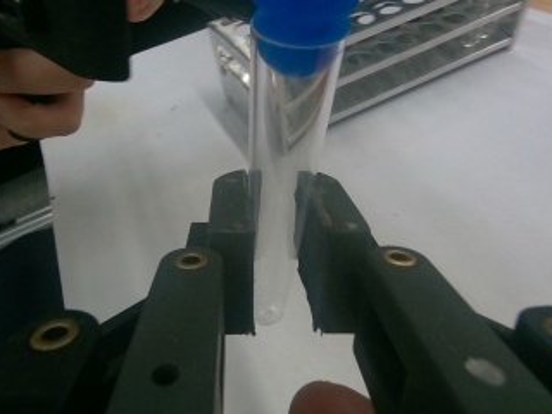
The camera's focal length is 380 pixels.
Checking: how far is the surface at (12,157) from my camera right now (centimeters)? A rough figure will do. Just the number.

116

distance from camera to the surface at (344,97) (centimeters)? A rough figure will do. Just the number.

30

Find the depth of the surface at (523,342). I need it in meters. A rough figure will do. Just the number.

0.06

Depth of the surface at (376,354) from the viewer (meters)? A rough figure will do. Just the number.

0.07

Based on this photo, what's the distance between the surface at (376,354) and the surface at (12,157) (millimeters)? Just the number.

1414

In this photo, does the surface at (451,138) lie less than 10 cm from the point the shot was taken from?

No

